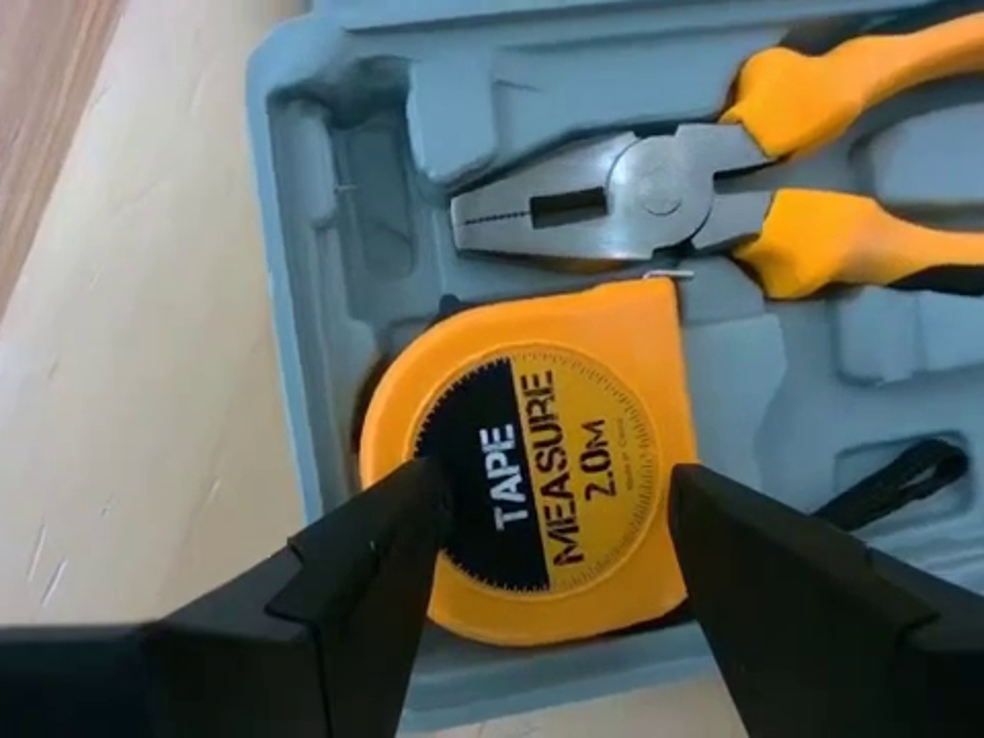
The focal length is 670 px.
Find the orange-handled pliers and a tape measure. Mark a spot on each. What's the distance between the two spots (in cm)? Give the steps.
Orange-handled pliers: pixel (616, 197), depth ≈ 11.8 cm
Tape measure: pixel (534, 392), depth ≈ 10.9 cm
Gap in the image plane ≈ 3.8 cm
Depth gap = 11.8 − 10.9 = 0.9 cm
Distance = √(gap in the image plane² + depth gap²) = √(3.8² + 0.9²) = 3.9 cm
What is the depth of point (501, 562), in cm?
10.7
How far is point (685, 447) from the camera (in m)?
0.111
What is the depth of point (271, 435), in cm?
13.1
